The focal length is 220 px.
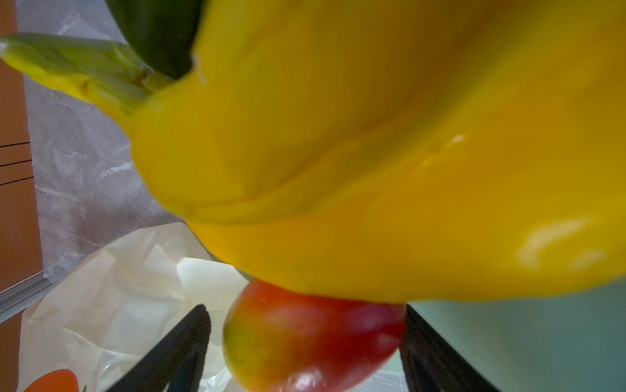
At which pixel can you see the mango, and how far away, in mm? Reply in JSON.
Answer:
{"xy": [311, 343], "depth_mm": 73}

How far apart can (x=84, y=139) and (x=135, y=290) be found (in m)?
0.180

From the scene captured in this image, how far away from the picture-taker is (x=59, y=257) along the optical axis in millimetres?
424

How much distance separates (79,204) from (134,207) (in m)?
0.129

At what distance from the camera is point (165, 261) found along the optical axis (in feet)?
0.652

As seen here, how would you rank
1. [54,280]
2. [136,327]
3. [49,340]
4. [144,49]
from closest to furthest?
[144,49] < [136,327] < [49,340] < [54,280]

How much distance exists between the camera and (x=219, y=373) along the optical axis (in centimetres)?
15.2

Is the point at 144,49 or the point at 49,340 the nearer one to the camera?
the point at 144,49

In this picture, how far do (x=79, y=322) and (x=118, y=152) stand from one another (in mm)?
154

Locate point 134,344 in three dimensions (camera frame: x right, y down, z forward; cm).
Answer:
(-13.5, 11.2, 17.2)

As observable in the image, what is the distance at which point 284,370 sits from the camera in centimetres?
7.2

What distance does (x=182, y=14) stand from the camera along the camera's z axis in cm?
5.7

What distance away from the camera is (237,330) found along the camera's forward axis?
0.082 meters

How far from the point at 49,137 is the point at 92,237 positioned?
0.461ft

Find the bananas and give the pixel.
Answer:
(373, 153)

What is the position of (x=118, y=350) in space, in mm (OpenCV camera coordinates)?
(-146, 115, 170)

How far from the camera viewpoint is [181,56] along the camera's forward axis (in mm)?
64

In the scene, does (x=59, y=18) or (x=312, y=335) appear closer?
(x=312, y=335)

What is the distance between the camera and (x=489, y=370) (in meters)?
0.159
